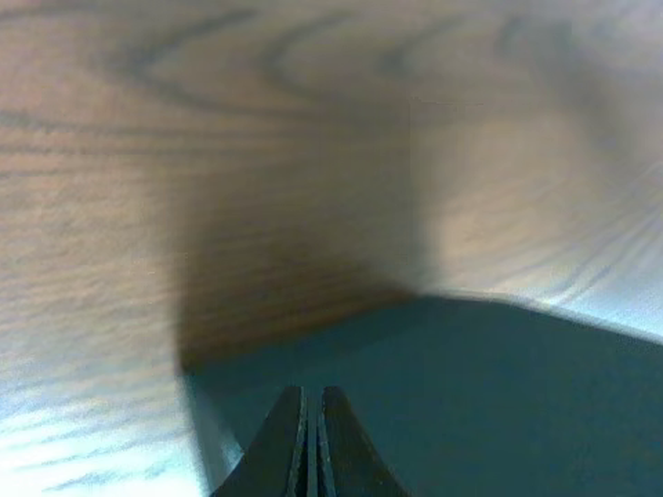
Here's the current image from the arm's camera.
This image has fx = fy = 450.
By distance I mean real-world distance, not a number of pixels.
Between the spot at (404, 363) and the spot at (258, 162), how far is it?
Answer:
16.5 cm
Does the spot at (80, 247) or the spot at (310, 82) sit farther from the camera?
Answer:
The spot at (310, 82)
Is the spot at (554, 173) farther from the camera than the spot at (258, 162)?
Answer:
Yes
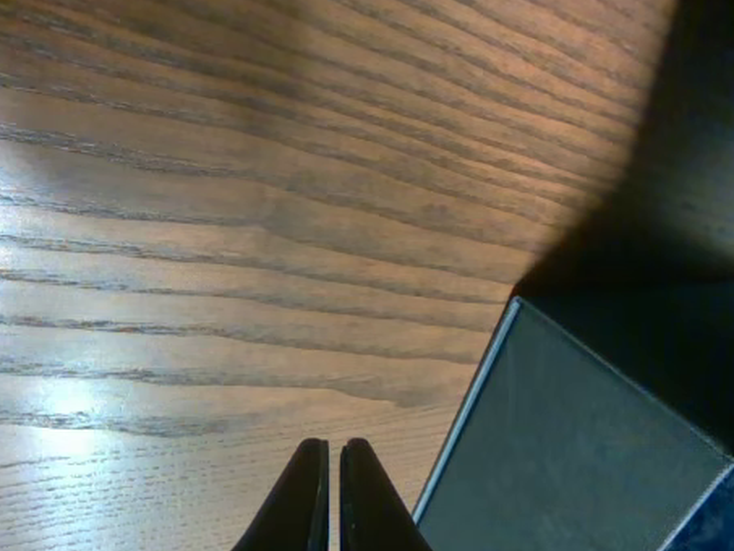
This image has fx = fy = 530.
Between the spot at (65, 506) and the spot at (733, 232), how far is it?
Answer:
29.2 cm
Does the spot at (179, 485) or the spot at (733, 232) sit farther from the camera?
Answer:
The spot at (733, 232)
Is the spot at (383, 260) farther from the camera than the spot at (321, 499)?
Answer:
Yes
